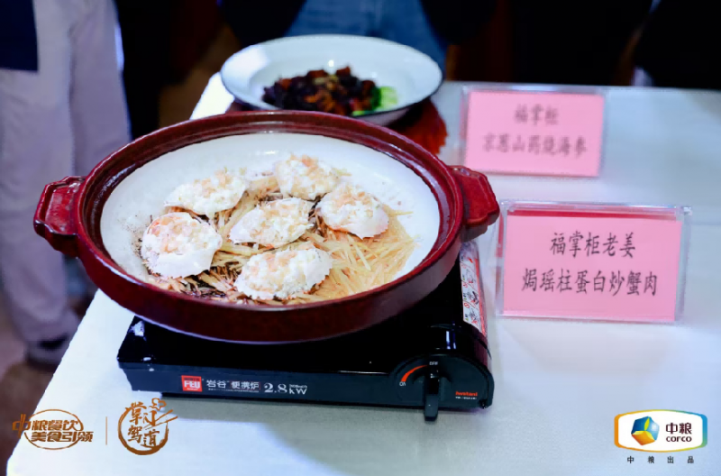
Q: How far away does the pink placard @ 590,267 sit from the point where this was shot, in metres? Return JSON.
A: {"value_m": 0.940}
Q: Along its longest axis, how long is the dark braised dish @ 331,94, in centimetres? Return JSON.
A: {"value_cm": 16.2}
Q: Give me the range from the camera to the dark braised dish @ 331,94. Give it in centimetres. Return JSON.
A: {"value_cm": 122.2}
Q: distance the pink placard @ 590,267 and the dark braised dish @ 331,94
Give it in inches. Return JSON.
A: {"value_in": 17.0}
